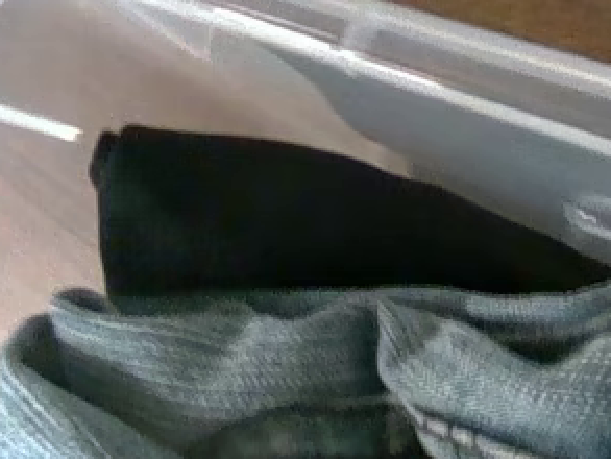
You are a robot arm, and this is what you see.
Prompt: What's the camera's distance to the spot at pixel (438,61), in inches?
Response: 8.6in

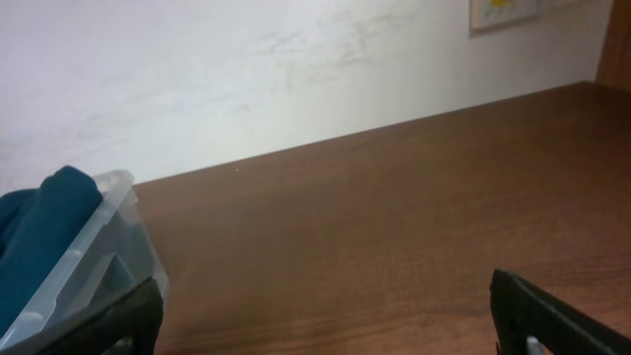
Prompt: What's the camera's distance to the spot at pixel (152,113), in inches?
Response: 23.1in

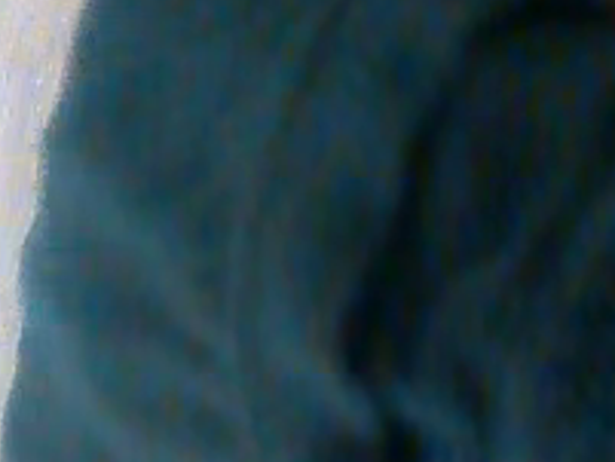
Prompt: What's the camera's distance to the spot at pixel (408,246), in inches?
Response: 3.4in

